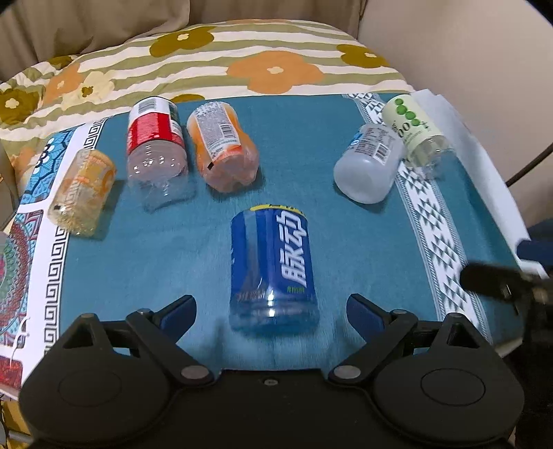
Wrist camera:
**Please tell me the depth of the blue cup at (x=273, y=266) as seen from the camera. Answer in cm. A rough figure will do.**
About 16 cm.

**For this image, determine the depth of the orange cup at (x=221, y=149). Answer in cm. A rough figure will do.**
About 21 cm.

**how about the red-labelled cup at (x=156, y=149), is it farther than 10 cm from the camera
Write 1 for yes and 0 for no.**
1

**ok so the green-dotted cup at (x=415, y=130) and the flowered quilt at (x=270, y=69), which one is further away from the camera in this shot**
The flowered quilt.

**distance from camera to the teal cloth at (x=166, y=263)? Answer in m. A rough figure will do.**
About 0.22 m.

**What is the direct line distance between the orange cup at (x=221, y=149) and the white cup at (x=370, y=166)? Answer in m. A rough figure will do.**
About 0.13 m.

